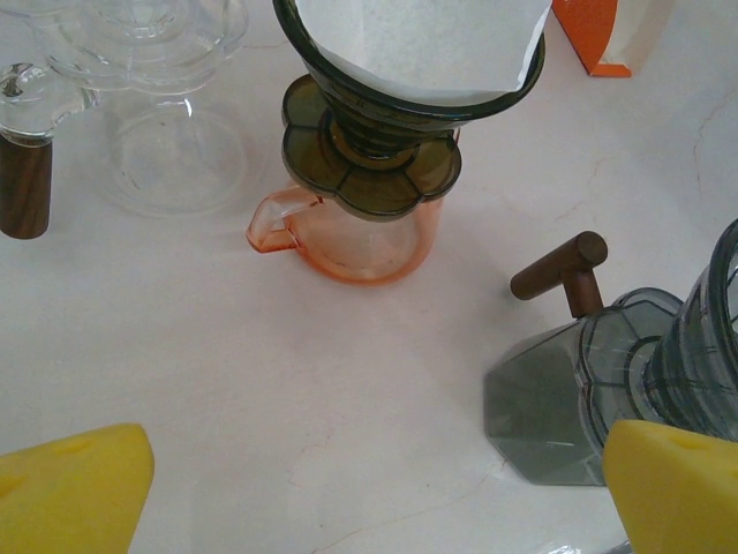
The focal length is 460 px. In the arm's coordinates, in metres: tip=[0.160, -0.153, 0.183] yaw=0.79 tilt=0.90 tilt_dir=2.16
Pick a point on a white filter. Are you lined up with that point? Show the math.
White filter: at (427, 39)
Where the gripper would land if it went straight down: (303, 471)
Error right in the picture ≈ 0.034 m
Error up in the picture ≈ 0.172 m
Picture right, in the arm's axes = (cos(yaw), sin(yaw)) = (cos(0.79), sin(0.79)) = (0.704, 0.710)
Picture up, in the arm's axes = (-sin(yaw), cos(yaw)) = (-0.710, 0.704)
Move = error right * picture right + error up * picture up = 0.034 * (0.704, 0.710) + 0.172 * (-0.710, 0.704) = (-0.098, 0.145) m
Target = tip + move = (0.160, -0.153) + (-0.098, 0.145) = (0.062, -0.008) m
Length of the move = sqrt((-0.098)^2 + 0.145^2) = 0.175 m
Lined up (within 0.02 m)? 0.175 >= 0.02, so no
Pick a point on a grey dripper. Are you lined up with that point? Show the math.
Grey dripper: at (623, 369)
Where the gripper would land if it went straight down: (303, 471)
Error right in the picture ≈ 0.129 m
Error up in the picture ≈ 0.038 m
Picture right, in the arm's axes = (cos(yaw), sin(yaw)) = (cos(0.79), sin(0.79)) = (0.704, 0.710)
Picture up, in the arm's axes = (-sin(yaw), cos(yaw)) = (-0.710, 0.704)
Move = error right * picture right + error up * picture up = 0.129 * (0.704, 0.710) + 0.038 * (-0.710, 0.704) = (0.064, 0.118) m
Target = tip + move = (0.160, -0.153) + (0.064, 0.118) = (0.224, -0.035) m
Length of the move = sqrt(0.064^2 + 0.118^2) = 0.134 m
Lined up (within 0.02 m)? 0.134 >= 0.02, so no
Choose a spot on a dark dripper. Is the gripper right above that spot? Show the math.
Dark dripper: at (375, 162)
Where the gripper would land if it went straight down: (303, 471)
Error right in the picture ≈ 0.020 m
Error up in the picture ≈ 0.138 m
Picture right, in the arm's axes = (cos(yaw), sin(yaw)) = (cos(0.79), sin(0.79)) = (0.704, 0.710)
Picture up, in the arm's axes = (-sin(yaw), cos(yaw)) = (-0.710, 0.704)
Move = error right * picture right + error up * picture up = 0.020 * (0.704, 0.710) + 0.138 * (-0.710, 0.704) = (-0.084, 0.111) m
Target = tip + move = (0.160, -0.153) + (-0.084, 0.111) = (0.076, -0.042) m
Length of the move = sqrt((-0.084)^2 + 0.111^2) = 0.139 m
Lined up (within 0.02 m)? 0.139 >= 0.02, so no
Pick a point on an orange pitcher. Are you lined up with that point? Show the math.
Orange pitcher: at (363, 242)
Where the gripper would land if it went straight down: (303, 471)
Error right in the picture ≈ 0.033 m
Error up in the picture ≈ 0.144 m
Picture right, in the arm's axes = (cos(yaw), sin(yaw)) = (cos(0.79), sin(0.79)) = (0.704, 0.710)
Picture up, in the arm's axes = (-sin(yaw), cos(yaw)) = (-0.710, 0.704)
Move = error right * picture right + error up * picture up = 0.033 * (0.704, 0.710) + 0.144 * (-0.710, 0.704) = (-0.079, 0.125) m
Target = tip + move = (0.160, -0.153) + (-0.079, 0.125) = (0.081, -0.028) m
Length of the move = sqrt((-0.079)^2 + 0.125^2) = 0.148 m
Lined up (within 0.02 m)? 0.148 >= 0.02, so no
